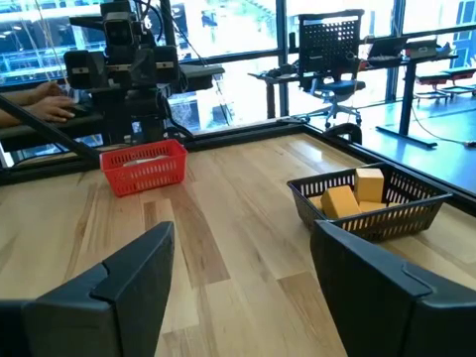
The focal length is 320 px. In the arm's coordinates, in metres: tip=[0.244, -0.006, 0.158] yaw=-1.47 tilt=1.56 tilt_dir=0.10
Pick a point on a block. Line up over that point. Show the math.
Block: at (341, 207)
Where the gripper would land: below the picture
Error right in the picture ≈ 0.121 m
Error up in the picture ≈ 0.245 m
Picture right, in the arm's axes = (cos(yaw), sin(yaw)) = (cos(-1.47), sin(-1.47)) = (0.101, -0.995)
Picture up, in the arm's axes = (-sin(yaw), cos(yaw)) = (0.995, 0.101)
Move = error right * picture right + error up * picture up = 0.121 * (0.101, -0.995) + 0.245 * (0.995, 0.101) = (0.256, -0.096) m
New position = tip + move = (0.244, -0.006) + (0.256, -0.096) = (0.500, -0.102) m
Length of the move = sqrt(0.256^2 + (-0.096)^2) = 0.273 m
Lined up before the move (within 0.02 m)? 0.273 >= 0.02, so no
